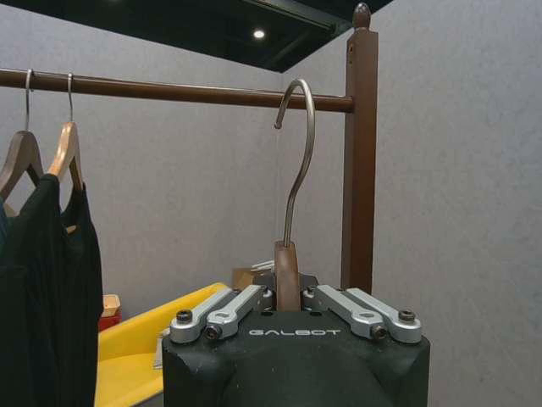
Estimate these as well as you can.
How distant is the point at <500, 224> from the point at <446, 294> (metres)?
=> 0.322
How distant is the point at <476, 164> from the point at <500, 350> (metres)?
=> 0.617
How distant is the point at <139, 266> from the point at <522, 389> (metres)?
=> 1.814
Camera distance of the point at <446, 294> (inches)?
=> 47.8
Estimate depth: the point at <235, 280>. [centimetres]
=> 212.7
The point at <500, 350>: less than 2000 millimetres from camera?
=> Yep.
